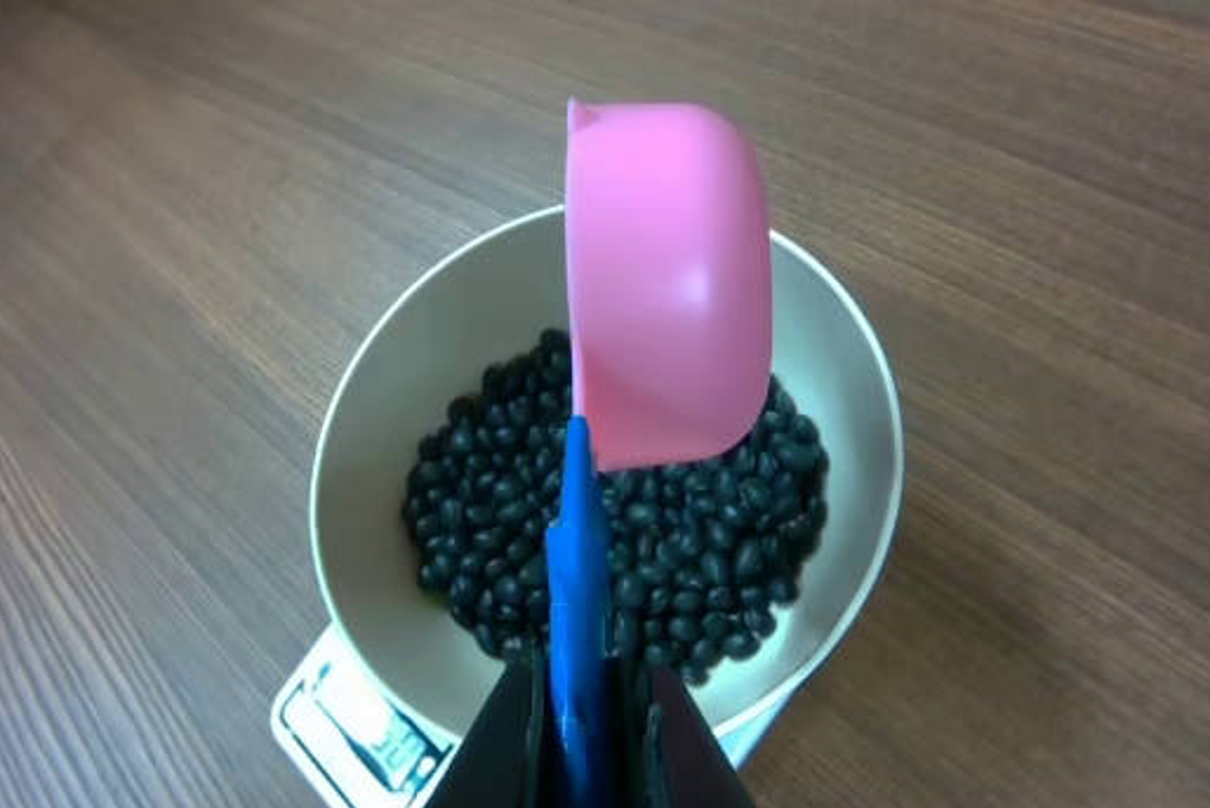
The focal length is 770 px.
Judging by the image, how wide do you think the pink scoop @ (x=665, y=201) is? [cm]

Approximately 3.4 centimetres

